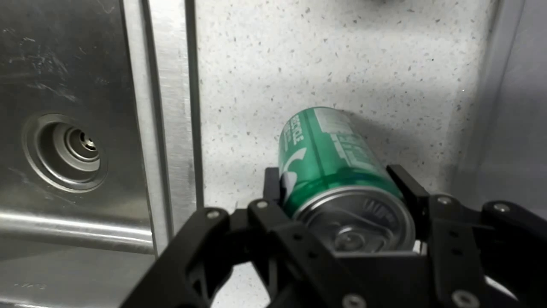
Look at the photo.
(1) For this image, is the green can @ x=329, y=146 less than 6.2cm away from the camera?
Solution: Nope
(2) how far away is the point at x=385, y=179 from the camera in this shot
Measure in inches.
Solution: Somewhere near 5.3in.
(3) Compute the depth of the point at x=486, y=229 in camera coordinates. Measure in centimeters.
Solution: It's about 11.2cm away.
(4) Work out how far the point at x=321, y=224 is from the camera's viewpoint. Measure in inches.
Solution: Looks like 5.2in.
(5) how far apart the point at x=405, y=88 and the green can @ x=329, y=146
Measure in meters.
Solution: Approximately 0.097m.
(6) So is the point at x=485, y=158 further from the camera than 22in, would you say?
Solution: Nope
